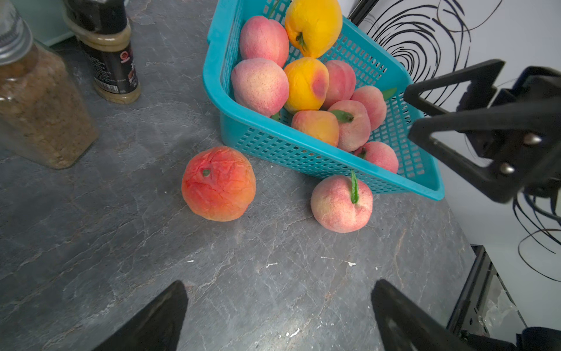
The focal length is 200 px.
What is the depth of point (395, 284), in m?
0.328
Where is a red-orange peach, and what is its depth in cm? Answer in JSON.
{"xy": [218, 183], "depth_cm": 17.2}
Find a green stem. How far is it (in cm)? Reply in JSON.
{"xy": [355, 191], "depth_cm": 24.8}
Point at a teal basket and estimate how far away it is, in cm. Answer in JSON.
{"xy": [209, 76], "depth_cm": 15.4}
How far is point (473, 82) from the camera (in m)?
0.196
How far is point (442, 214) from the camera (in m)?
0.489
